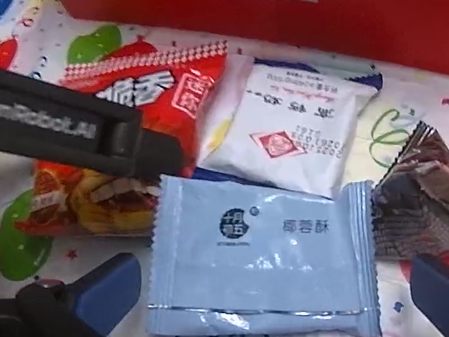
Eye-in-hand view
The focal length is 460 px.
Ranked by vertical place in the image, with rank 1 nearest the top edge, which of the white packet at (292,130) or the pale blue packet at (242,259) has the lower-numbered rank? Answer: The white packet.
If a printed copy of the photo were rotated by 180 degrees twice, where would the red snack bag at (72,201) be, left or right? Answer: Left.
